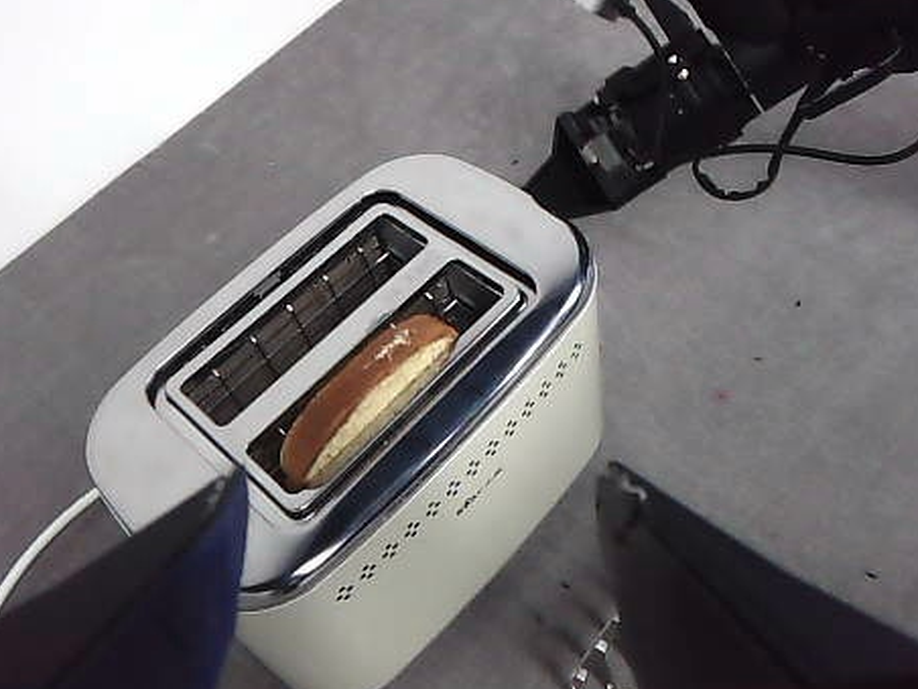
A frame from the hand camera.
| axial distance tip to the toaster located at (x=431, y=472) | 237 millimetres |
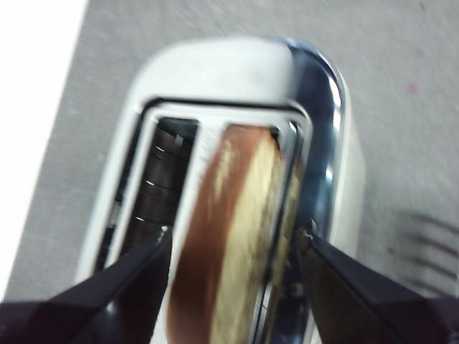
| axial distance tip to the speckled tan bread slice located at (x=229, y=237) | 33 millimetres |
